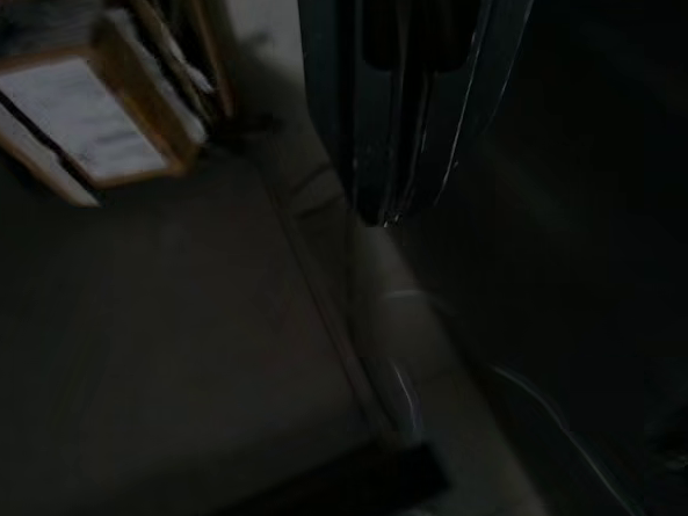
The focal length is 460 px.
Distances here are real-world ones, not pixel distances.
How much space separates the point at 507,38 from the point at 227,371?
0.492 metres

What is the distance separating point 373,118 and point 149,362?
0.524 m

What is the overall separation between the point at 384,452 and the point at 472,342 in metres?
0.403

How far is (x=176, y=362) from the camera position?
52.1 cm

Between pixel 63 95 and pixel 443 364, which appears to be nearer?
pixel 63 95

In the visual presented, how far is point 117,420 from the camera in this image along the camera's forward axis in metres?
0.488

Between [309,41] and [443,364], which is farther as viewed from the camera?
[443,364]

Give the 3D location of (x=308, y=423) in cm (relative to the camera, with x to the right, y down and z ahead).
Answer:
(-3.7, 17.0, 46.7)

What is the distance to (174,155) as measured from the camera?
2.119 feet

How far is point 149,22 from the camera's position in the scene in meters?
0.551

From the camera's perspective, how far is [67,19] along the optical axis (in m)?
0.499

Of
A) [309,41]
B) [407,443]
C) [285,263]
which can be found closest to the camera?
[309,41]

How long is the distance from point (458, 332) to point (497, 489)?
29.3 cm

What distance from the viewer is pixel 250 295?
0.568 metres

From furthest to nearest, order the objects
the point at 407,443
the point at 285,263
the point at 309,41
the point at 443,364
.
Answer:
the point at 443,364 → the point at 285,263 → the point at 407,443 → the point at 309,41

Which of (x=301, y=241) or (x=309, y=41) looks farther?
(x=301, y=241)

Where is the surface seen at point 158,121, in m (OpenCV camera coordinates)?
(-0.243, -0.179, 0.606)

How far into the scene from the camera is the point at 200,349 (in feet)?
1.733

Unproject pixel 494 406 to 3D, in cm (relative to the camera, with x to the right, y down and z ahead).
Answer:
(26.0, 25.6, 78.2)

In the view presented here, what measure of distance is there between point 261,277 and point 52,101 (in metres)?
0.314

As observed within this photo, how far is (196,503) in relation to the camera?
43.2 cm

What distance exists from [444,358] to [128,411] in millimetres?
531

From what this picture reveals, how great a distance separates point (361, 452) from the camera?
0.447 meters
